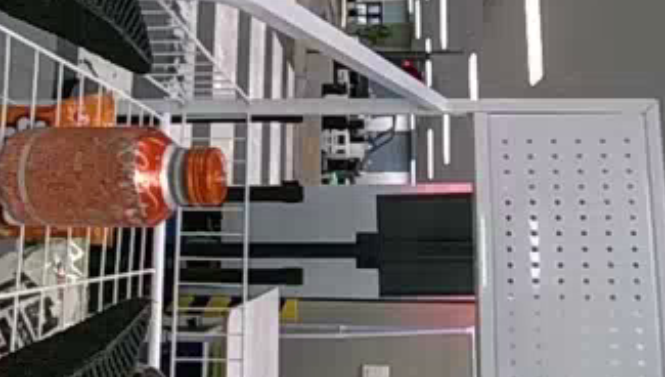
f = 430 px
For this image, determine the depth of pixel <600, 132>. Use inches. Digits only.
17.5
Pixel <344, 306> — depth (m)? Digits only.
2.010
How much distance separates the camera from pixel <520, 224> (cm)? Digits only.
44.4
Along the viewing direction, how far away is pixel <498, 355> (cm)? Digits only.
43.6
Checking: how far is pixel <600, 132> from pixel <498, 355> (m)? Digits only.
0.255
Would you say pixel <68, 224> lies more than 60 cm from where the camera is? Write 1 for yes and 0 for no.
0
